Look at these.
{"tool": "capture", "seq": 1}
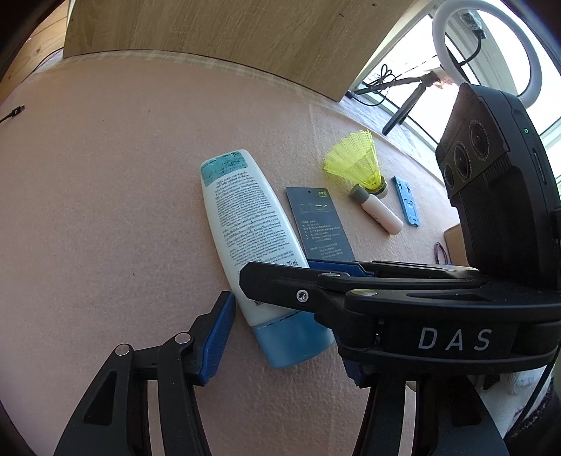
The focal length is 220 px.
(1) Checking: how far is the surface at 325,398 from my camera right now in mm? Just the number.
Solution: 129
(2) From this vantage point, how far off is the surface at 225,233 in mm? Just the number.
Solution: 122
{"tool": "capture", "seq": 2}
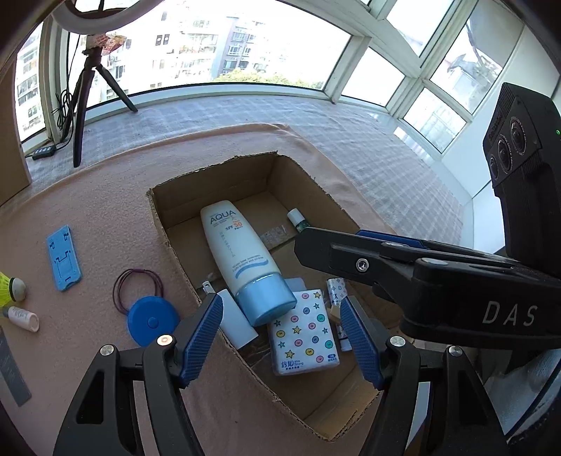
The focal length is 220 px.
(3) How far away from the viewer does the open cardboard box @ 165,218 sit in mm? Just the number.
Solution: 202
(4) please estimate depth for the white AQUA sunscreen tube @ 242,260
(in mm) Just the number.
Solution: 180
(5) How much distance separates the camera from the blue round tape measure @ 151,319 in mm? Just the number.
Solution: 152
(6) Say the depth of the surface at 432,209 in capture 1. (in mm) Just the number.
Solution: 329
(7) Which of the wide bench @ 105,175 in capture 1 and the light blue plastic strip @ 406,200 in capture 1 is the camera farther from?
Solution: light blue plastic strip
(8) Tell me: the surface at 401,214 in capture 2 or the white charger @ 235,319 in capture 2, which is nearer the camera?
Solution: white charger @ 235,319 in capture 2
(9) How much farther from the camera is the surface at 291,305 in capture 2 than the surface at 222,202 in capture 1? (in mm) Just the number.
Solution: 44
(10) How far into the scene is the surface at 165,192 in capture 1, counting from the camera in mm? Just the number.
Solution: 137
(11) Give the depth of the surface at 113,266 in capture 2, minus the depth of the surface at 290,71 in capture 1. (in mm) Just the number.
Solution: -98
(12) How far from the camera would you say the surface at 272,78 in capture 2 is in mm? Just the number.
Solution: 546
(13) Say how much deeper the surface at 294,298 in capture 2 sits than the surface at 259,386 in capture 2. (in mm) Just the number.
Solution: 54
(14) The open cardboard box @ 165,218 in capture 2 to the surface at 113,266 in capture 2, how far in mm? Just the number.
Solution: 79
